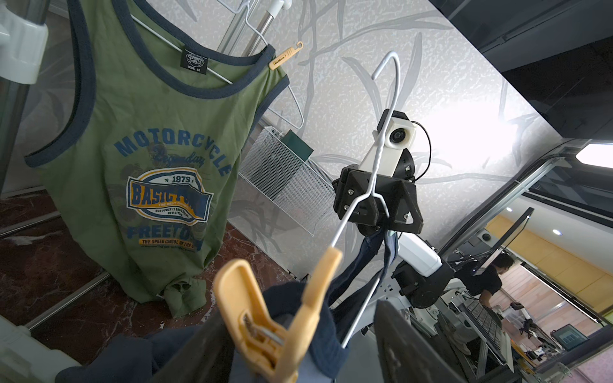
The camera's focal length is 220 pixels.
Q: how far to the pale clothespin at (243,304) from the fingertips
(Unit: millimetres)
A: 33 mm.
